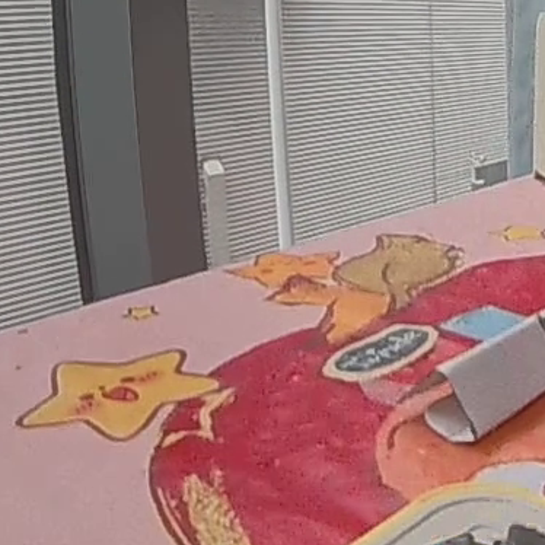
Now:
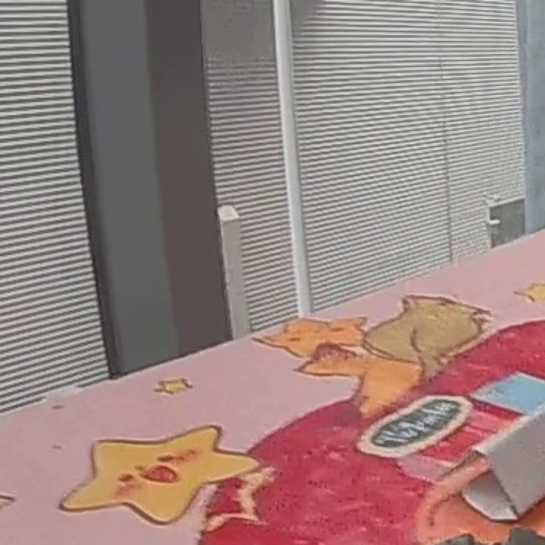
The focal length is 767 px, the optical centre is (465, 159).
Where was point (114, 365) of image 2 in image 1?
[87, 303]
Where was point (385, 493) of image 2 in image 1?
[345, 414]
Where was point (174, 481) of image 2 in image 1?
[133, 401]
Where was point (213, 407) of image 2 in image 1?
[178, 332]
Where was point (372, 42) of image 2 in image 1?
out of view
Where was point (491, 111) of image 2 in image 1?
[479, 69]
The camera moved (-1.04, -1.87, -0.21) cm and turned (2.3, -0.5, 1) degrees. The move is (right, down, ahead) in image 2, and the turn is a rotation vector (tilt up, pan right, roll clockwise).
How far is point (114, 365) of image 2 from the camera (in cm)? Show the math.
Same point in image 1: (87, 303)
Lens distortion: too large to triangulate
Depth by eye ≈ 80.3 cm
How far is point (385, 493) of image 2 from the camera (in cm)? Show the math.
Same point in image 1: (345, 414)
Lens distortion: too large to triangulate
Depth by eye ≈ 28.4 cm
